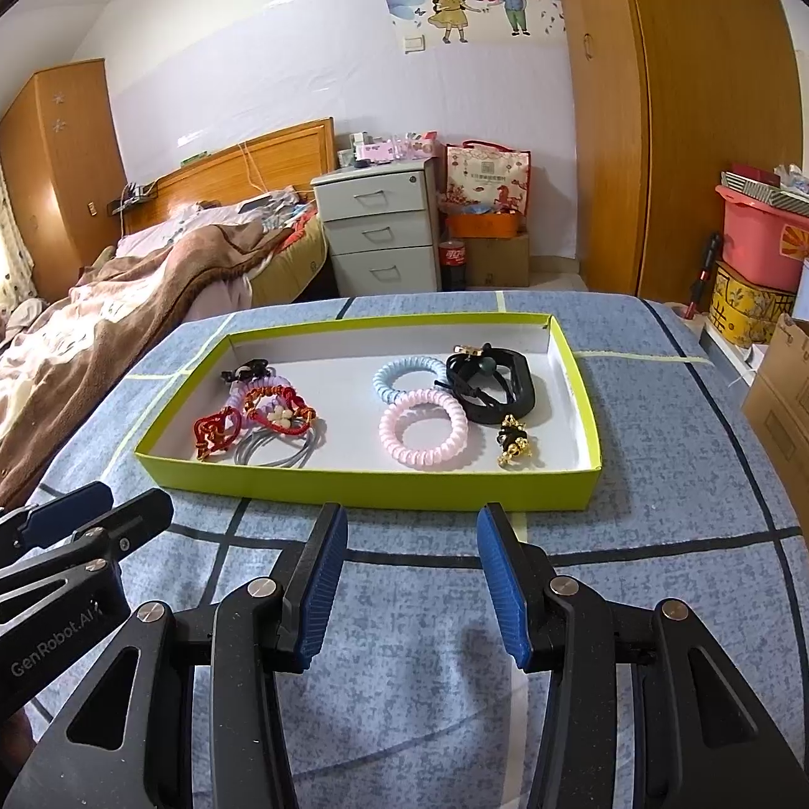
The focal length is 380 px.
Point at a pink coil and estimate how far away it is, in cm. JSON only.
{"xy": [420, 459], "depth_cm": 20.6}
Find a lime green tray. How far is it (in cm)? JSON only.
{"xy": [559, 478], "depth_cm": 16.0}
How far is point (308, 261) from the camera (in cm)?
118.4
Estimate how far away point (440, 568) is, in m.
0.164
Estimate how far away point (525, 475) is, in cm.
16.1
